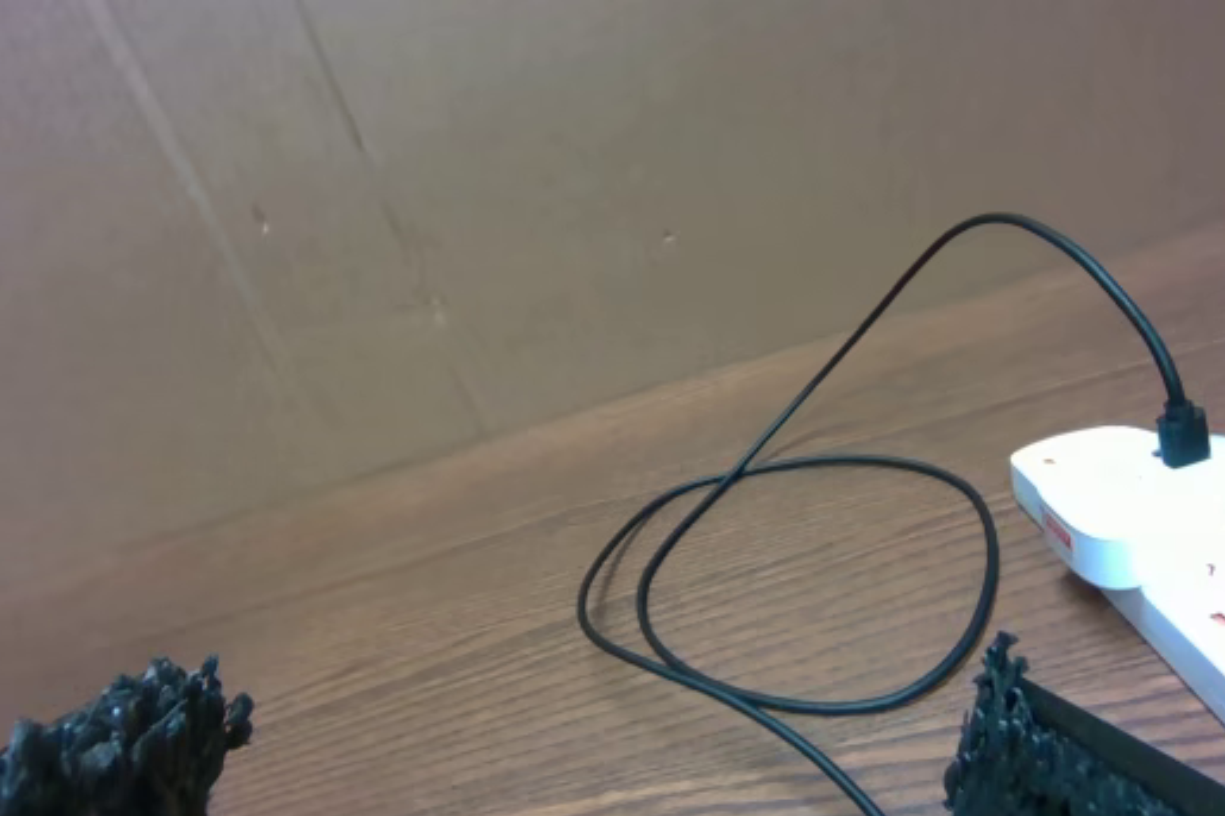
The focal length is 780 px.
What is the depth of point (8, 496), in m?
0.715
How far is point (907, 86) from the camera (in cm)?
53.1
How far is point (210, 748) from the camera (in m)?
0.092
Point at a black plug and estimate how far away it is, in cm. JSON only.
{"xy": [1183, 424], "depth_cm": 26.8}
